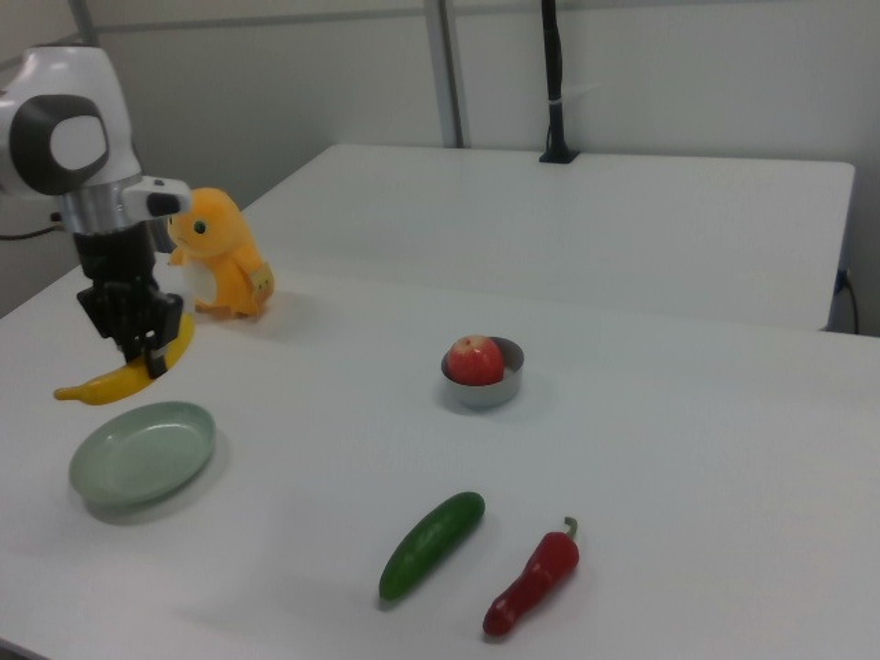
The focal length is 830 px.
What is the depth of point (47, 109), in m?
0.739
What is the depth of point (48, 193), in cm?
75.8
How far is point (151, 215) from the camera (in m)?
0.868
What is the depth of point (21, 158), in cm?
72.5
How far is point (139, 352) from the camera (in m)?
0.967
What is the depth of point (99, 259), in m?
0.867
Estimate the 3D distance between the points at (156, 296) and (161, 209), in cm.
9.4
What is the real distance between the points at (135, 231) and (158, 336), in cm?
11.5
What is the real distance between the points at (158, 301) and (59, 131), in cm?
21.7
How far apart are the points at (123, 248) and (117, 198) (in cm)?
5.4
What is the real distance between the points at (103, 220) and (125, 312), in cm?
11.9
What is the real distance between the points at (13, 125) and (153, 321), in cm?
27.2
